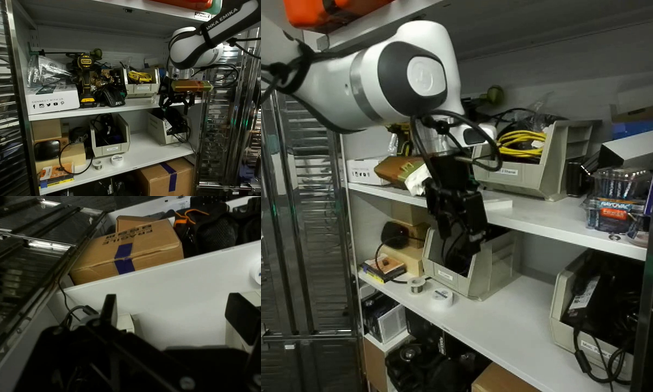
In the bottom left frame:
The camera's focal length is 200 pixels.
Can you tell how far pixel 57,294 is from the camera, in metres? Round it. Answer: 0.50 m.
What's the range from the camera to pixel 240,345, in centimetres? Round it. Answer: 44 cm.
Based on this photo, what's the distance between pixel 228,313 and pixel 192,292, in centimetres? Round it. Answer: 33 cm.
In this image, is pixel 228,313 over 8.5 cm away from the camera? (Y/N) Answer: Y.
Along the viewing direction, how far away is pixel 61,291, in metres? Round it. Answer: 0.50 m.
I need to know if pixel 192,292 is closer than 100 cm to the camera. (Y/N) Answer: Y.
